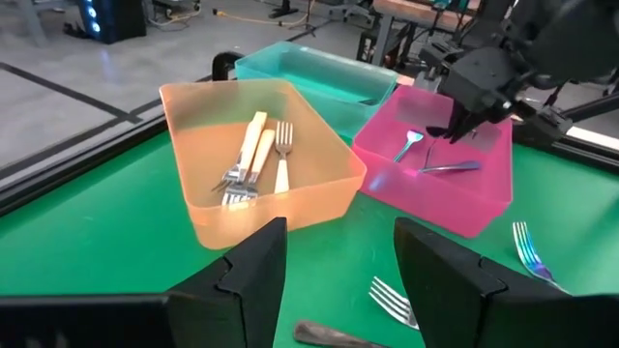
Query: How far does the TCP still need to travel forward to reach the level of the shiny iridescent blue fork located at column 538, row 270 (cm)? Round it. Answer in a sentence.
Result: The forward offset of the shiny iridescent blue fork located at column 538, row 270 from the gripper's fingertips along the gripper's axis is 19 cm.
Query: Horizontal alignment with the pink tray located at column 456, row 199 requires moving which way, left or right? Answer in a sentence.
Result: For alignment with the pink tray located at column 456, row 199, the direction of travel is right.
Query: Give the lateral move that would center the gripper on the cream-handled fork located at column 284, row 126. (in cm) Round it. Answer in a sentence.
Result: The lateral move that lines the hand up with the cream-handled fork located at column 284, row 126 is 6 cm to the left.
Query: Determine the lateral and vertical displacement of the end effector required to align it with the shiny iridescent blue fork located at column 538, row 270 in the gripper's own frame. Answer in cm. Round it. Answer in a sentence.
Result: To center the shiny iridescent blue fork located at column 538, row 270 on the tool axis, the gripper moves 24 cm to the right and 16 cm down.
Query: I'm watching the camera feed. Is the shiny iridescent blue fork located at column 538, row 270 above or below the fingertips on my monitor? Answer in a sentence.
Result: The shiny iridescent blue fork located at column 538, row 270 appears below the fingertips in the picture.
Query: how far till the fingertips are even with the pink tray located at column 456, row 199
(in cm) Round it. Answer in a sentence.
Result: The fingertips would come level with the pink tray located at column 456, row 199 after a forward move of 21 cm.
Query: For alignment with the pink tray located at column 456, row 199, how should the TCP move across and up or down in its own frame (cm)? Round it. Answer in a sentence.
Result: The sideways and vertical offset from the gripper's axis to the pink tray located at column 456, row 199 is 14 cm to the right and 8 cm down.
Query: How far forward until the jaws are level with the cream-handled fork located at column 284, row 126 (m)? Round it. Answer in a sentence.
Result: In the gripper's forward direction, the gap from the tips to the cream-handled fork located at column 284, row 126 measures 0.39 m.
